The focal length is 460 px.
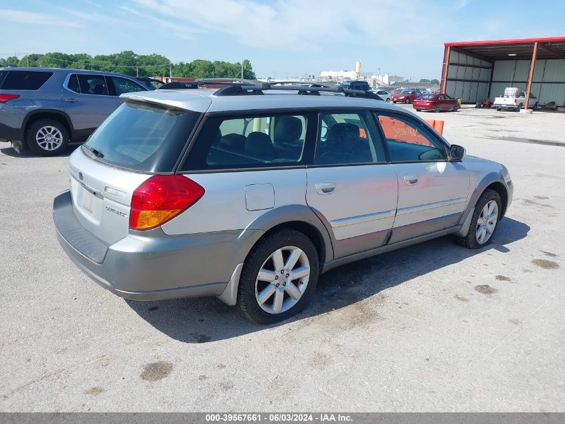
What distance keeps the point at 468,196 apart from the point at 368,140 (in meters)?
1.55

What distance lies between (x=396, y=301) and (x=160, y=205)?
7.19ft

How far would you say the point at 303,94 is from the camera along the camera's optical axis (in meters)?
3.96

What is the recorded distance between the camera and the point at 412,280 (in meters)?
4.38

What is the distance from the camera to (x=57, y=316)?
11.4 feet

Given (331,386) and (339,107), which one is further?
(339,107)

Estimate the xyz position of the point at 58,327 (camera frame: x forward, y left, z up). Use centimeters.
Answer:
(333, 161, -83)

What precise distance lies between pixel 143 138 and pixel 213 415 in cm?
186

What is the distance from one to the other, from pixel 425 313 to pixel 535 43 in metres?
37.0

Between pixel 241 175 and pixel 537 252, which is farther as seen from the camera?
pixel 537 252

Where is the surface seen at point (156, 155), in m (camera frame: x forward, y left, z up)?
(2.98, 0.81, 0.37)

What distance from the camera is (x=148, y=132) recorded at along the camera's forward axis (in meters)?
3.22

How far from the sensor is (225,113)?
3.18 metres

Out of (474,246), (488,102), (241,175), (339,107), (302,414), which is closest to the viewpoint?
(302,414)

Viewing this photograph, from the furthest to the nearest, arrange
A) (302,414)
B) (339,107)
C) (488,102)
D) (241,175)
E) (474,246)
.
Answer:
(488,102) → (474,246) → (339,107) → (241,175) → (302,414)

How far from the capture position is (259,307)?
3.37 m

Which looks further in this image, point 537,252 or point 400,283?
point 537,252

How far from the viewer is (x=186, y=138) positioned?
9.85 ft

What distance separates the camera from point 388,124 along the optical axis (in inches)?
168

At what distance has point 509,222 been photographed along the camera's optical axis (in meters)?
6.41

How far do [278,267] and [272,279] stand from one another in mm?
96

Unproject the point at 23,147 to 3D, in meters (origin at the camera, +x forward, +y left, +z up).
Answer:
(9.75, 5.47, 1.37)

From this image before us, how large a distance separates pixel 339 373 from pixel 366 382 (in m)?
0.18
